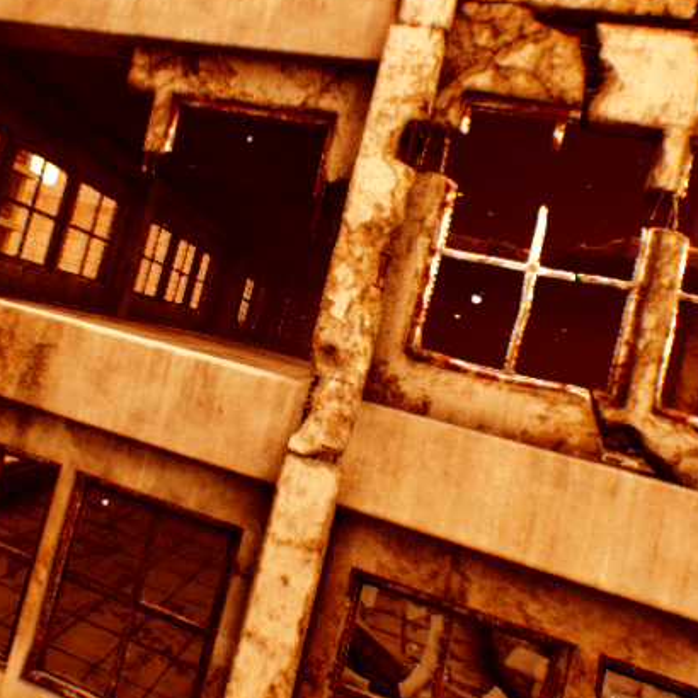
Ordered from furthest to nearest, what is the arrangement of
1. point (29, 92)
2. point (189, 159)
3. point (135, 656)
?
point (189, 159) → point (29, 92) → point (135, 656)

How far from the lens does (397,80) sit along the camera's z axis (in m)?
3.63

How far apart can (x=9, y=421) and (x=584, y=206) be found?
580 inches

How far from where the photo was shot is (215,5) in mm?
3869

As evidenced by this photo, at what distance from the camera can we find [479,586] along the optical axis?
3668mm

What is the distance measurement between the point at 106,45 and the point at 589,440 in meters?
4.71

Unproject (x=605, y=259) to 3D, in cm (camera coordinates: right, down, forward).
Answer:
(385, -142, 882)

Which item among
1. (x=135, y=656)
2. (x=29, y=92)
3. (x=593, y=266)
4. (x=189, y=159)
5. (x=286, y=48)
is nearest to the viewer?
(x=286, y=48)

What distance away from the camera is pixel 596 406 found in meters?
3.67

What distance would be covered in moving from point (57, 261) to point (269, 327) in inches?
459

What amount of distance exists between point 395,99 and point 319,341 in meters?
1.72

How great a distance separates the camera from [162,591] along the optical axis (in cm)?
670

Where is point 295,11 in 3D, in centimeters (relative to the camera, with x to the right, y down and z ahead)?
(-40, -250, 380)

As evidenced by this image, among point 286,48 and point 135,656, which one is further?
point 135,656

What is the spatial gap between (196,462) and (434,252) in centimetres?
224

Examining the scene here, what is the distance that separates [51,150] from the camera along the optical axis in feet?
22.2

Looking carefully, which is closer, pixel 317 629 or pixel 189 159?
pixel 317 629

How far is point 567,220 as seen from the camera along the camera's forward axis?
1642cm

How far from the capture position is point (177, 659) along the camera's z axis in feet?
18.2

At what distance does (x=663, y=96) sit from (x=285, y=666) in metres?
4.35

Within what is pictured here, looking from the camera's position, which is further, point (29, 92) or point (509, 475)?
point (29, 92)

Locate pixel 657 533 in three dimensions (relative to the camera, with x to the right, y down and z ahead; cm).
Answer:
(172, 102, 346)

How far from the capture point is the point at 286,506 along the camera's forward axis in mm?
3606
